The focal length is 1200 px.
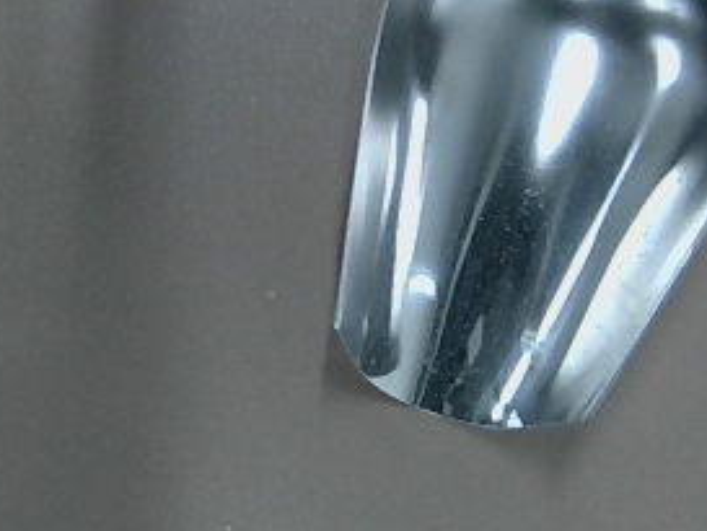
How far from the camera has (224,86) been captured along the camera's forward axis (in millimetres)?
328

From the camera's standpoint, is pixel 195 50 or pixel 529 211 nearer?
pixel 529 211

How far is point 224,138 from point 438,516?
0.385 ft

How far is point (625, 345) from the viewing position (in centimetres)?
30.7

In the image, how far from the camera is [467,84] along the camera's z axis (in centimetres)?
30.3

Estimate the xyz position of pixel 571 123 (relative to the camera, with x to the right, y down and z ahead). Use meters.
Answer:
(0.053, -0.035, 0.304)

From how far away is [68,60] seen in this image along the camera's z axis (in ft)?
1.064

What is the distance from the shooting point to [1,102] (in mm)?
322

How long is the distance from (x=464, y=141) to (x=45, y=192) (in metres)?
0.114

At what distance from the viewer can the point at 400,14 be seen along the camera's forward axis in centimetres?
29.8

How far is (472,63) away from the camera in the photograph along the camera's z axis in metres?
0.302

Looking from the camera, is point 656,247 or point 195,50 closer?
point 656,247

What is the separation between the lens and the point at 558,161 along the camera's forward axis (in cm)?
30.5

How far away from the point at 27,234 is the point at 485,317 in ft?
0.408

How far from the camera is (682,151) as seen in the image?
304 millimetres

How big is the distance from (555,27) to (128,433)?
6.02 inches

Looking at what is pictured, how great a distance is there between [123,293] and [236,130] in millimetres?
55

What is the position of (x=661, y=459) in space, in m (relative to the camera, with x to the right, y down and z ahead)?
(0.081, 0.052, 0.332)

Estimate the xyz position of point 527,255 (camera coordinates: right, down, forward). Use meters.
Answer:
(0.043, -0.003, 0.306)

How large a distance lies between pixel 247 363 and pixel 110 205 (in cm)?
5.7

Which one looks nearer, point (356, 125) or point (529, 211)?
point (529, 211)
